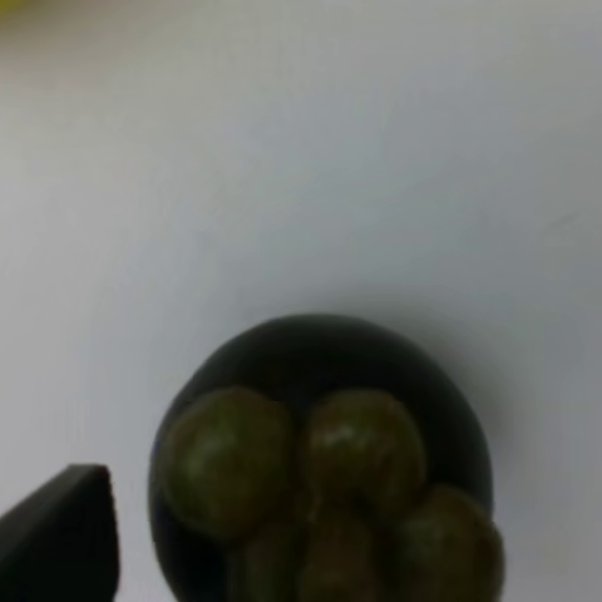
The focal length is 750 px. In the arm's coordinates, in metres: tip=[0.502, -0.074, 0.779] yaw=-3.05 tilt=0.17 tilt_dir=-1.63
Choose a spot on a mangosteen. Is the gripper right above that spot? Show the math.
Mangosteen: at (322, 465)
Where the gripper would land: (383, 500)
Gap right in the picture ≈ -0.010 m
Gap up in the picture ≈ 0.006 m
Picture right, in the arm's axes = (cos(yaw), sin(yaw)) = (cos(-3.05), sin(-3.05)) = (-0.996, -0.091)
Picture up, in the arm's axes = (-sin(yaw), cos(yaw)) = (0.091, -0.996)
Move = gap right * picture right + gap up * picture up = -0.010 * (-0.996, -0.091) + 0.006 * (0.091, -0.996) = (0.011, -0.005) m
New position = tip + move = (0.502, -0.074) + (0.011, -0.005) = (0.513, -0.079) m
Length of the move = sqrt(0.011^2 + (-0.005)^2) = 0.012 m
Lined up (within 0.02 m)? 0.012 < 0.02, so yes
